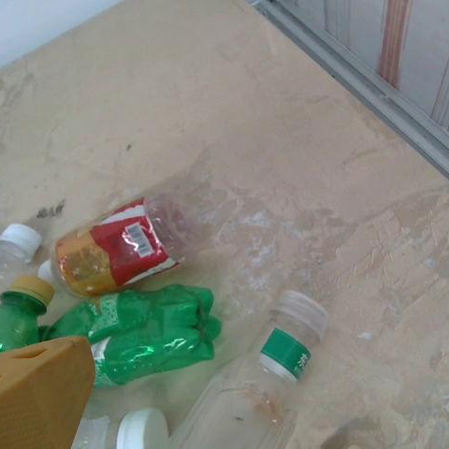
In a frame centered on the metal rail at column 414, row 122 with image x pointing right, is the x coordinate of the crushed green bottle at column 138, row 333 positive or negative? Answer: negative
To centre the crushed green bottle at column 138, row 333, which direction would be productive to pan, right or left? Answer: left
Would telling the robot to swing its gripper rightward in the camera frame send it away from it or toward it, with respect to the metal rail at column 414, row 122? Answer: toward it
Were the two exactly the same model, which would appear bigger in this gripper's view, the crushed green bottle at column 138, row 333 or the metal rail at column 414, row 122? Answer: the crushed green bottle
